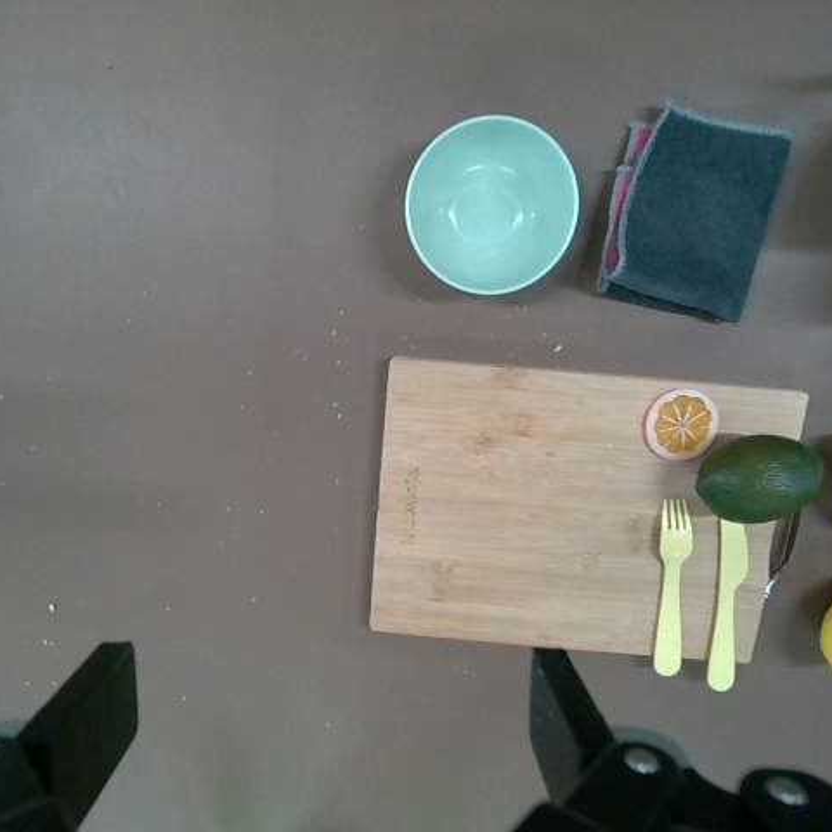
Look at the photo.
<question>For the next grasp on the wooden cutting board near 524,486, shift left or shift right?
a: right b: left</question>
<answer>a</answer>
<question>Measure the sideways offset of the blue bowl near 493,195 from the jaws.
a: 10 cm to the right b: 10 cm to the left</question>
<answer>a</answer>
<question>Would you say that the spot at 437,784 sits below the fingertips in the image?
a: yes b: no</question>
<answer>a</answer>
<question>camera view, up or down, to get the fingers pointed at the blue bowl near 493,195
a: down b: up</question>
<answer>b</answer>
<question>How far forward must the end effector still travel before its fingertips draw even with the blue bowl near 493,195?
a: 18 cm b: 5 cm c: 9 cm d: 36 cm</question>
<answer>d</answer>
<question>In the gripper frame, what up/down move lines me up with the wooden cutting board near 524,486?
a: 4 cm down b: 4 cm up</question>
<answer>a</answer>
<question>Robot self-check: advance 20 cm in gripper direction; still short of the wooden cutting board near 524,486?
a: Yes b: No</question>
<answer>a</answer>
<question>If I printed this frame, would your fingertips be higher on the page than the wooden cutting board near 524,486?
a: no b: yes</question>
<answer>a</answer>
